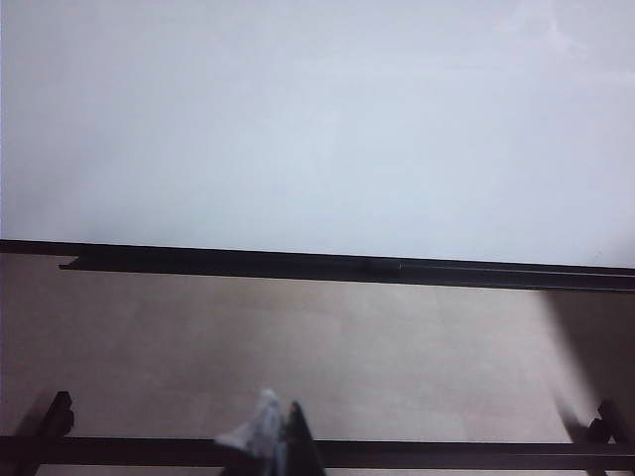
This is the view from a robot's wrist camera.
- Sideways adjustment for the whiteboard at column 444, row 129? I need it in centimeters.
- Probably 11.0 cm to the right.
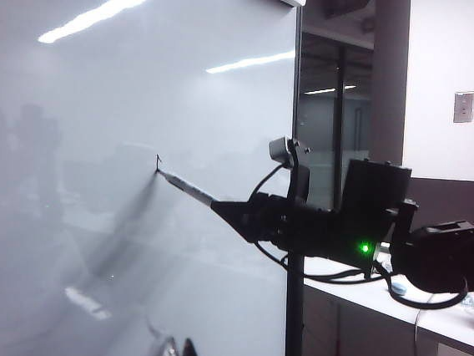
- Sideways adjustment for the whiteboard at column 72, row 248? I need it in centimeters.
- Probably 17.2 cm to the left.
